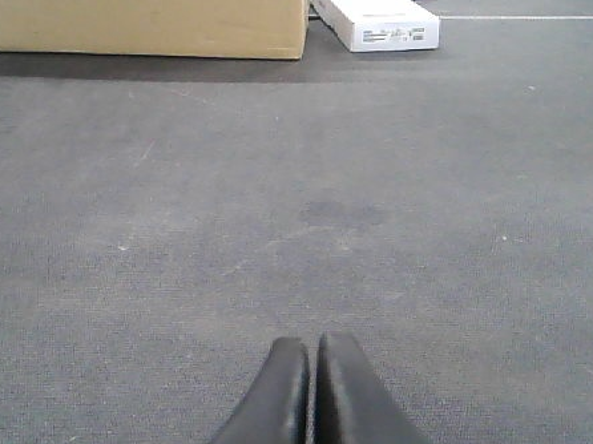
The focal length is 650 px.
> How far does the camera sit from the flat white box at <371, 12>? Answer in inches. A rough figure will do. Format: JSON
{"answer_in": 41}
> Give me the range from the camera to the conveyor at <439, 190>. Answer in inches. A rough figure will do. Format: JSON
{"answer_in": 22}
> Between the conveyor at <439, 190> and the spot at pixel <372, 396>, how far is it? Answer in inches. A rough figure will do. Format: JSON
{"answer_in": 19}
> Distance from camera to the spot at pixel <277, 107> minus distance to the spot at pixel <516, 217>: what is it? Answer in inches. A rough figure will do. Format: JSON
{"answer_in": 10}
